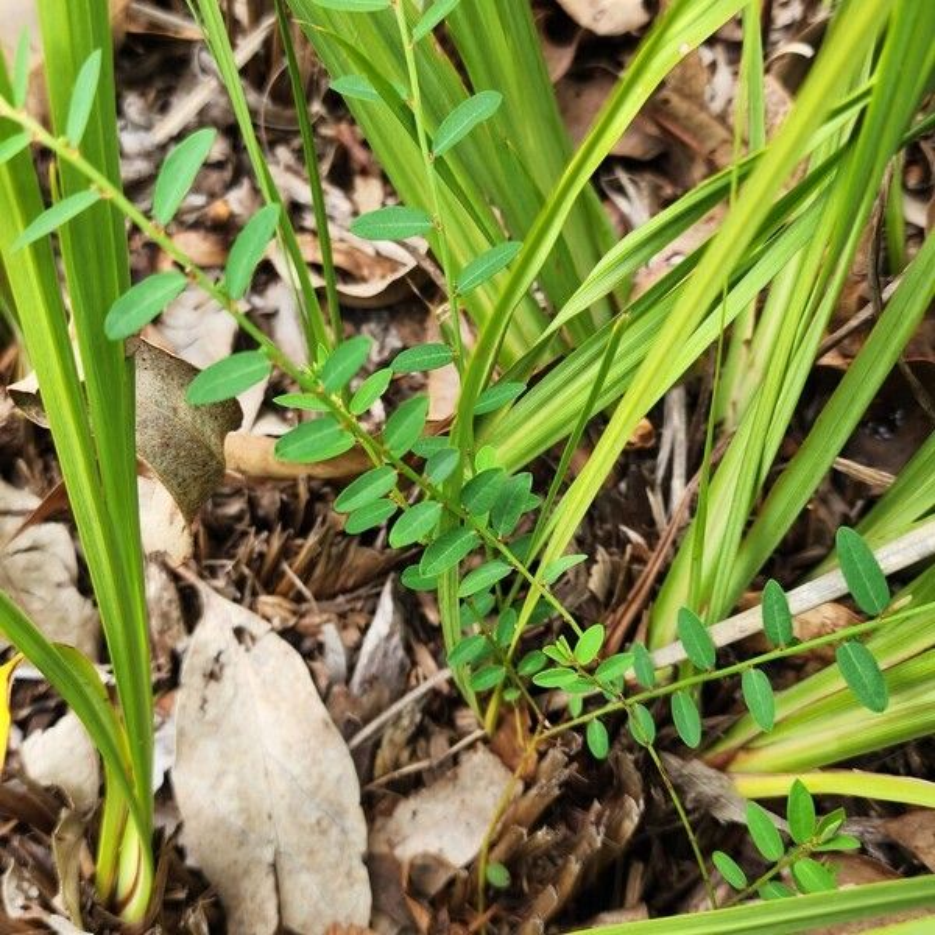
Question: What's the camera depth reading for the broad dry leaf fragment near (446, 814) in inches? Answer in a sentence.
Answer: In this image, the depth of the broad dry leaf fragment near (446, 814) is roughly 14.6 inches.

